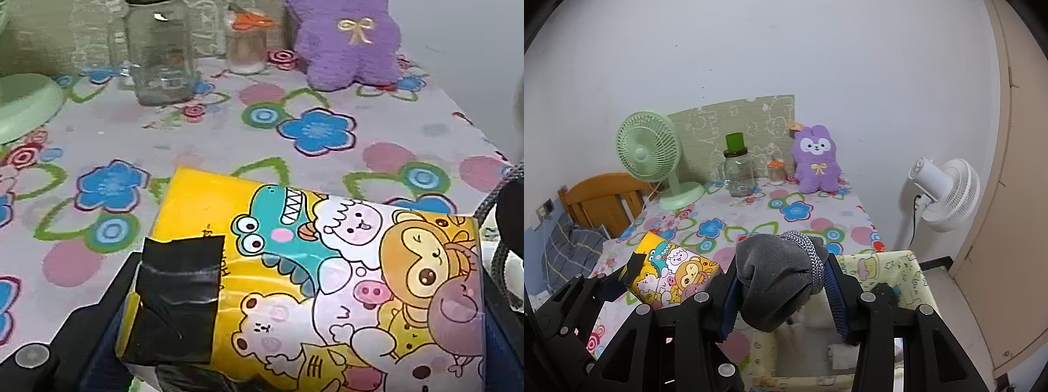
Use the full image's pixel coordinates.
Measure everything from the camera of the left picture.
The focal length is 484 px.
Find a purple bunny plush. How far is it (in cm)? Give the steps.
Pixel: (345, 18)
Edge pixels: (291, 21), (388, 5)
Span in the image = sqrt((388 - 291)^2 + (21 - 5)^2) = 98 px
Physical span: about 12.7 cm
Depth = focal length * physical span / span in the image = 484 * 12.7 / 98 = 62.7 cm
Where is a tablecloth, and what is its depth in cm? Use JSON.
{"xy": [62, 213], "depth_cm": 39.6}
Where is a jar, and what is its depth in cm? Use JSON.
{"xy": [161, 50], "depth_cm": 52.8}
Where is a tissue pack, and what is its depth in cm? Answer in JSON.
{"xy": [319, 291], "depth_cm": 9.3}
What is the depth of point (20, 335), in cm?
28.1
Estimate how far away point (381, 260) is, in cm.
9.9
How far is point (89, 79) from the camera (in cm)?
63.4
